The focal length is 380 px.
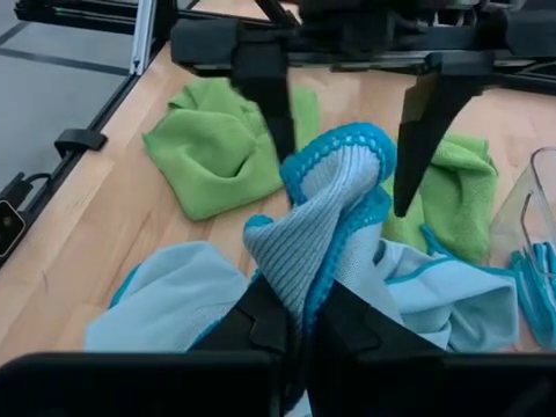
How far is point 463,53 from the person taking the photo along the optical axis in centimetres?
18.1

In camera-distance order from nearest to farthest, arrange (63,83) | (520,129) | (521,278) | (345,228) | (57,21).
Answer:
1. (345,228)
2. (521,278)
3. (520,129)
4. (57,21)
5. (63,83)

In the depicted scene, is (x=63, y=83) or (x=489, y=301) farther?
(x=63, y=83)

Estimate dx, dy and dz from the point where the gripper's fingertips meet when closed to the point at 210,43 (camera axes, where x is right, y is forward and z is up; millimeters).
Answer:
(-35, 66, 97)

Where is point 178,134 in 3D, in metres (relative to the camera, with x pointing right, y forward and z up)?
(-0.117, 0.431, 0.086)

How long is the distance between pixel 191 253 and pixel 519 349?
29.9cm

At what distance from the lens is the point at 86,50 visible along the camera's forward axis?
1963 millimetres

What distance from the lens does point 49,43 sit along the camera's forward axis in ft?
6.542

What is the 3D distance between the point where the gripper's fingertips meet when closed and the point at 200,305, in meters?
0.232

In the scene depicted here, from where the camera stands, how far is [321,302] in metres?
0.077

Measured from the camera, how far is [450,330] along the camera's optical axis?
302mm

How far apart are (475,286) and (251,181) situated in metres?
0.228

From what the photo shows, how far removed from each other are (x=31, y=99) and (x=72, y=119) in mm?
276

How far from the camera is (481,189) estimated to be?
0.380m

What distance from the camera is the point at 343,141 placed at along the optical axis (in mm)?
84

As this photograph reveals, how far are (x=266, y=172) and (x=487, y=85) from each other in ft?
0.861

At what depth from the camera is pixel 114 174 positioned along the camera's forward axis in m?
0.424

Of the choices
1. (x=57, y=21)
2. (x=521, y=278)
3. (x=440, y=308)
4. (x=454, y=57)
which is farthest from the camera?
(x=57, y=21)

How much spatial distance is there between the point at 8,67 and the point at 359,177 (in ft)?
7.700

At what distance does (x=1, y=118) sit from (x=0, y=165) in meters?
0.318

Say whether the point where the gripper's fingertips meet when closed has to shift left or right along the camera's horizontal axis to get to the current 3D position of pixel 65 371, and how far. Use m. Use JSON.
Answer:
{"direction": "left", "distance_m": 0.022}

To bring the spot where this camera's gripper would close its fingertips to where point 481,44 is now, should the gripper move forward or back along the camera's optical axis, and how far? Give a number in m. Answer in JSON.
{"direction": "forward", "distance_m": 0.073}

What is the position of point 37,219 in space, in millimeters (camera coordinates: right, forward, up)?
(-254, 376, -12)

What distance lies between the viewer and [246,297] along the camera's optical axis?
0.258 ft

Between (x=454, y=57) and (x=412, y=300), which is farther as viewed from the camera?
(x=412, y=300)

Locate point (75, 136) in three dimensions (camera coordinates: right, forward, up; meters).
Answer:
(-0.252, 0.447, 0.090)

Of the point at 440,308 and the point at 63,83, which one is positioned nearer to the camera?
the point at 440,308
